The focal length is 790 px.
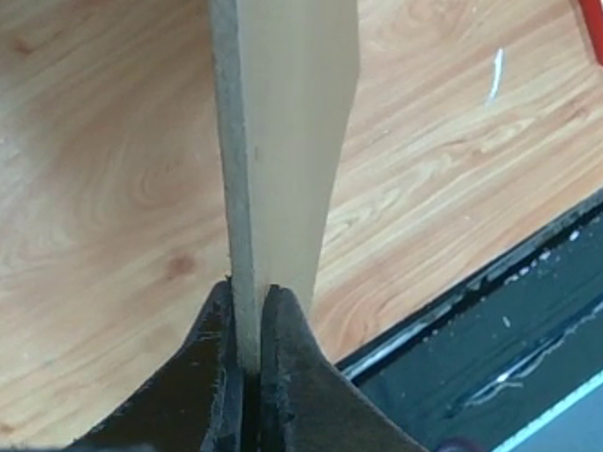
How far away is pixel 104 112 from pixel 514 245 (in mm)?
279

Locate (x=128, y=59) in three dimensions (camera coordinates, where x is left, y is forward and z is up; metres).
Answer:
(0.085, 0.378, 0.081)

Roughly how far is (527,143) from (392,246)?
10.4 cm

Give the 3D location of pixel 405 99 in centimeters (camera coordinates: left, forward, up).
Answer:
(-5.7, 44.3, 7.1)

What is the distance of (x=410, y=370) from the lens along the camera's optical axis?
0.519 metres

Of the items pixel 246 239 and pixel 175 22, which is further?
pixel 175 22

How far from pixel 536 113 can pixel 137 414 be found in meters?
0.435

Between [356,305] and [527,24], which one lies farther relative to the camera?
[356,305]

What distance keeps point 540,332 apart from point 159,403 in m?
0.497

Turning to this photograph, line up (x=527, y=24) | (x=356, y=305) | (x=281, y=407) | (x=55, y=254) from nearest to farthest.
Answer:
(x=281, y=407)
(x=55, y=254)
(x=527, y=24)
(x=356, y=305)

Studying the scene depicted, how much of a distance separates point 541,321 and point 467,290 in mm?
67

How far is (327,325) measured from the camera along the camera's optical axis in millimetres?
482

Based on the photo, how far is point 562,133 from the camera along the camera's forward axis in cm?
49.3

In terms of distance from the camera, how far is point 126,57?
1.238 ft

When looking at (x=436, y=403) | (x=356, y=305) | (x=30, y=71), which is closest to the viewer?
(x=30, y=71)

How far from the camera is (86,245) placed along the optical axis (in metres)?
0.406

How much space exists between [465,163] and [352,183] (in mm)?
73

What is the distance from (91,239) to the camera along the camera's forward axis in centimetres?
40.6

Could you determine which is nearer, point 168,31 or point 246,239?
point 246,239

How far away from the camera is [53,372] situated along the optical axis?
42.6cm

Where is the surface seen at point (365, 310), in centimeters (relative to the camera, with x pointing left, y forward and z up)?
(-3.8, 48.8, -5.2)

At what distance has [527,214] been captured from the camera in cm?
50.6

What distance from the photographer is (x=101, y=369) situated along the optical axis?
0.436 metres
